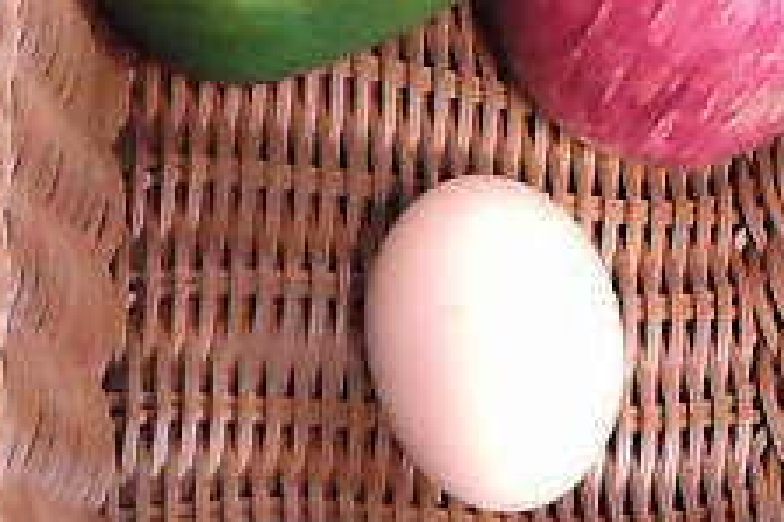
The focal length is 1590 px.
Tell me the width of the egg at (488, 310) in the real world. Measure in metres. 0.043
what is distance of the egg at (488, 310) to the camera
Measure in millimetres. 261
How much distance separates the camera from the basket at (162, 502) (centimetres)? 27.6
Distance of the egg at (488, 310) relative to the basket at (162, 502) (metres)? 0.066
